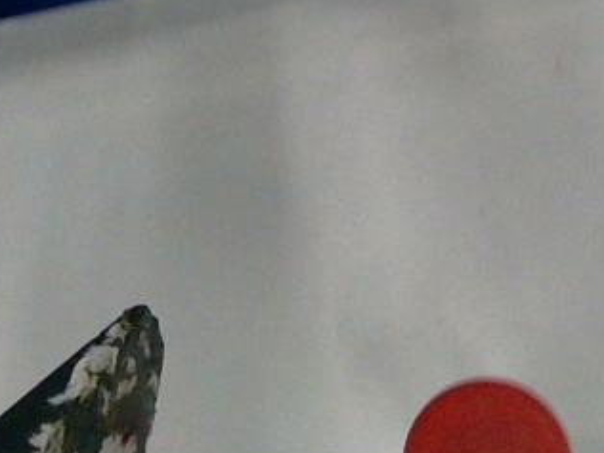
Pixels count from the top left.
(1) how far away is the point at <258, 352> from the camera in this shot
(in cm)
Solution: 28.7 cm
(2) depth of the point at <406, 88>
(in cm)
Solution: 32.7 cm
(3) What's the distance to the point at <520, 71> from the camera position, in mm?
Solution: 314 mm
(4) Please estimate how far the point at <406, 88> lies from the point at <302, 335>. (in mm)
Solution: 115 mm
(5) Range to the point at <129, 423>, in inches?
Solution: 3.8 in
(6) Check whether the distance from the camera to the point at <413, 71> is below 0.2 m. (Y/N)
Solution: N
